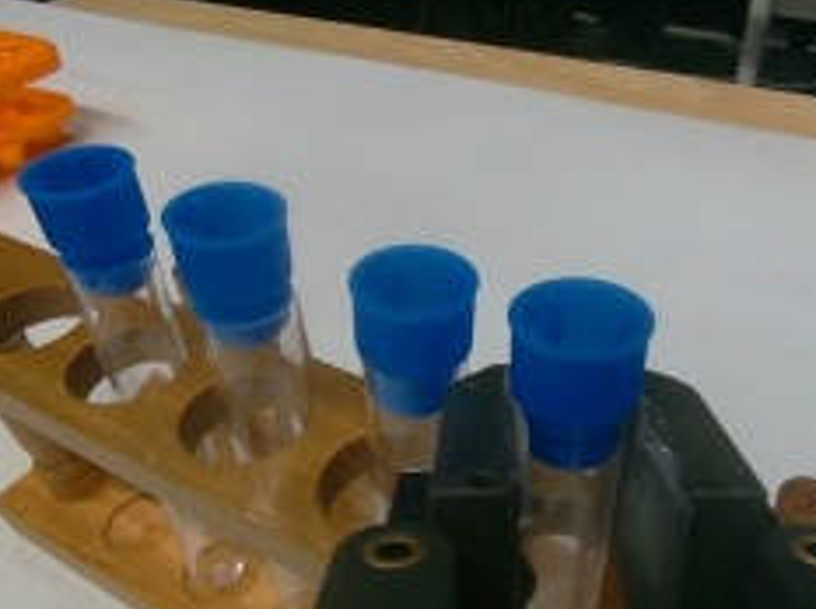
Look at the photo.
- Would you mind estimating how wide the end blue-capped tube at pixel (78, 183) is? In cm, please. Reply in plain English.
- Maybe 1.5 cm.
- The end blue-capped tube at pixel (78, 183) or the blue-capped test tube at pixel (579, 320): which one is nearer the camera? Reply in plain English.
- Looks like the blue-capped test tube.
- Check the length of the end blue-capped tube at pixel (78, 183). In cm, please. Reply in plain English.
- Estimated 2.4 cm.
